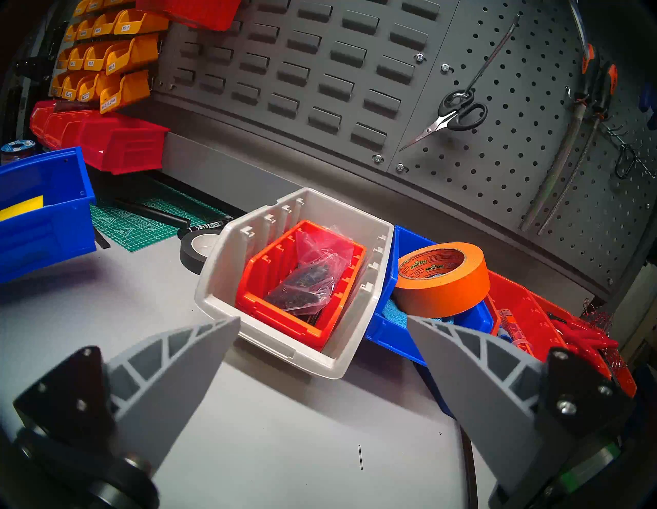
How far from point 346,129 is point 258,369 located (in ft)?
1.149

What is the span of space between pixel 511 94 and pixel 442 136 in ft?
0.379

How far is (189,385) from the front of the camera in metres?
0.075

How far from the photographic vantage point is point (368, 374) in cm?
31.7

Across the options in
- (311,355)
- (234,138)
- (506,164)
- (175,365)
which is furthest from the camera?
(234,138)

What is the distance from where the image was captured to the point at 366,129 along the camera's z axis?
1.182ft

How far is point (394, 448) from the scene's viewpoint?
236 millimetres

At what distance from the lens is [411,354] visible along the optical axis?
0.229 meters

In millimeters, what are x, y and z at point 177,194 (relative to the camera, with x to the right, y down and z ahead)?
(-353, -141, 574)

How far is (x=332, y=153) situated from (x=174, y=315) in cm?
32.4

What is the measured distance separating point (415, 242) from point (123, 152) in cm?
48.9

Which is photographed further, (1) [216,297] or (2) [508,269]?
(2) [508,269]

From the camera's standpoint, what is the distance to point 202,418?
0.203 metres

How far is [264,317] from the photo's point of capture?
0.797 ft

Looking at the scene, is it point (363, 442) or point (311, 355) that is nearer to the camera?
point (311, 355)

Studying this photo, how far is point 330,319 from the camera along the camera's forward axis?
0.769 ft

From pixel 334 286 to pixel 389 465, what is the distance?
0.633ft

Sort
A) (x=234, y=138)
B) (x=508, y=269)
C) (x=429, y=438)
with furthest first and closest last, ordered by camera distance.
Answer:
(x=234, y=138) → (x=508, y=269) → (x=429, y=438)

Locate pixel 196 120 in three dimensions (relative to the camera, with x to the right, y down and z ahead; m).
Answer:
(-0.245, -0.254, 0.444)

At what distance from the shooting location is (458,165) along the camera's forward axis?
0.344m

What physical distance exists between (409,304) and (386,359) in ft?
0.455

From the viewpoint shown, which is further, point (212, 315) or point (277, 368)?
point (277, 368)

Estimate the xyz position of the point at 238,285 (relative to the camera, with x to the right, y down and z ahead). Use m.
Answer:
(-0.089, 0.034, 0.257)
